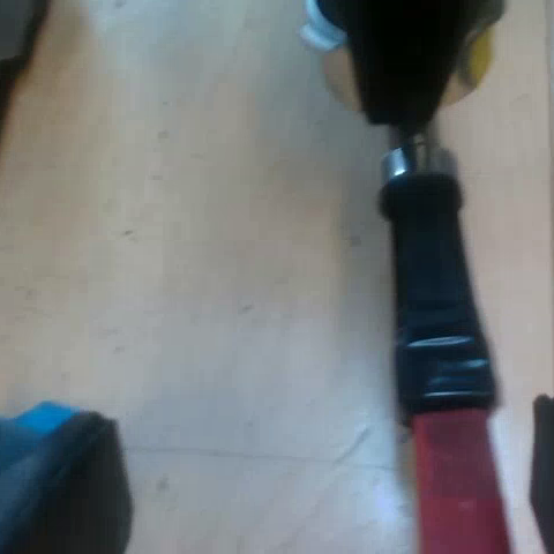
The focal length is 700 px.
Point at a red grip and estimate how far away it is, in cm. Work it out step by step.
Location: (459, 501)
Endpoints: (417, 485), (496, 481)
Apparent span = √((496 - 417)² + (485 - 481)²) = 79 px
Physical span ≈ 2.0 cm
Distance = focal length · physical span / apparent span = 700 · 2.0 / 79 = 17.7 cm
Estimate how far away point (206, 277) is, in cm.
30.0
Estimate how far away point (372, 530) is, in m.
0.256
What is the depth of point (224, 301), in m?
0.295
